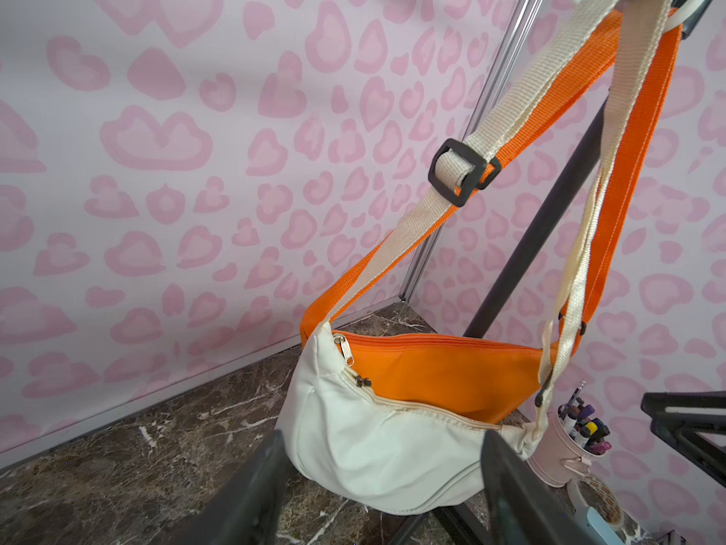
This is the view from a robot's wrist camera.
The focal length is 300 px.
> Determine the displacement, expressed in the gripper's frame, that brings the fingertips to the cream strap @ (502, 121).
67 mm right / 81 mm up / 125 mm forward.
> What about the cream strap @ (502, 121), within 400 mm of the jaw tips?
Yes.
